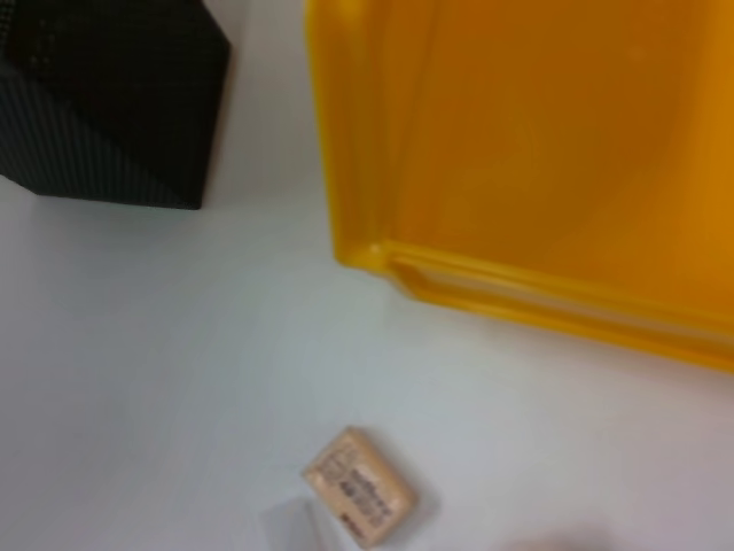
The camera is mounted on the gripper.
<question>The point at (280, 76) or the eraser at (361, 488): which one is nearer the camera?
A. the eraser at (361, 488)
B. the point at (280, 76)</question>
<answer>A. the eraser at (361, 488)</answer>
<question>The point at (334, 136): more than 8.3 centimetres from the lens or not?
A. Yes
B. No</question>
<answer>A. Yes</answer>
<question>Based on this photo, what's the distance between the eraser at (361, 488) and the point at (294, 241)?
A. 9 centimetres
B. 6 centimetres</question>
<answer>A. 9 centimetres</answer>
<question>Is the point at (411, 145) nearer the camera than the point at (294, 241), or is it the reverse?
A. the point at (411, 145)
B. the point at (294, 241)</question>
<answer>A. the point at (411, 145)</answer>
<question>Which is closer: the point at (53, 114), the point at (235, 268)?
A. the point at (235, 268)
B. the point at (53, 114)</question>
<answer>B. the point at (53, 114)</answer>
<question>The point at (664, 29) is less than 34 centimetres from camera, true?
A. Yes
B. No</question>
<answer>A. Yes</answer>
